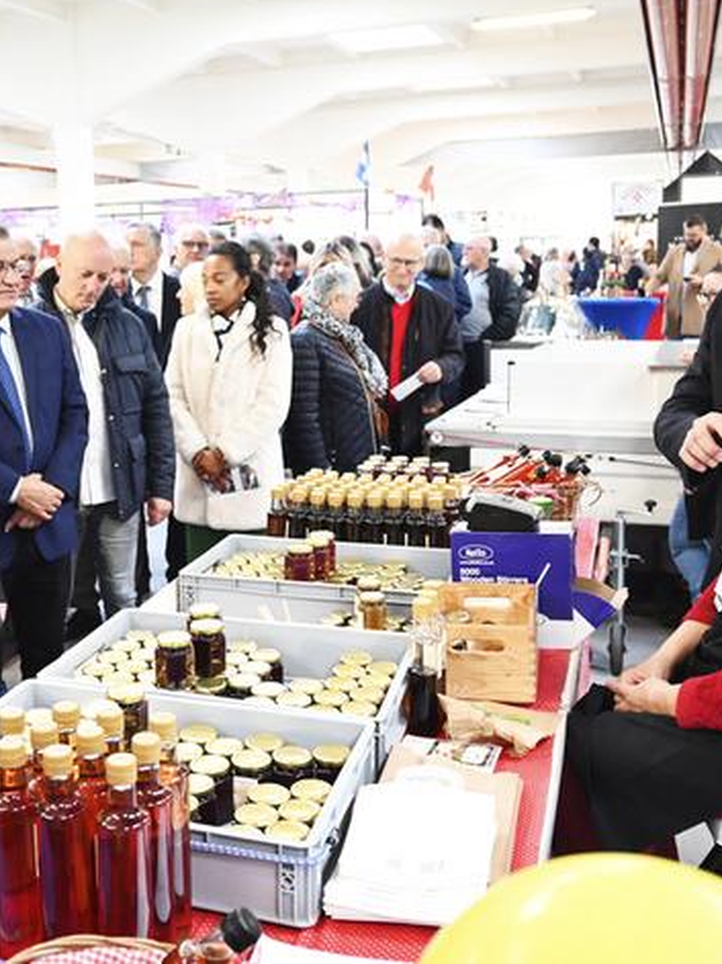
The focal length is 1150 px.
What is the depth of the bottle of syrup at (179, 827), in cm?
143.7
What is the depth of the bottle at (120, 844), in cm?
132.2
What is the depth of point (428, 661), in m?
1.955
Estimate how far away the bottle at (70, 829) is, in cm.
129.3
